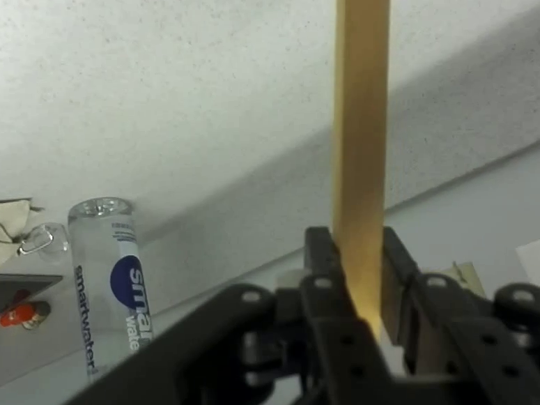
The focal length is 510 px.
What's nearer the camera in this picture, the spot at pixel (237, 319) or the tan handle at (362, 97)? the spot at pixel (237, 319)
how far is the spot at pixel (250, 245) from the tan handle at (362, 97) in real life 53.1 cm
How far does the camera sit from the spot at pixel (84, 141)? 47.3 cm
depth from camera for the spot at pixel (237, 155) 59.0 cm
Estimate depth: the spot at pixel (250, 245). 66.1 cm
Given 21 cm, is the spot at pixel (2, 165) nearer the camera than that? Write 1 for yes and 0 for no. 0
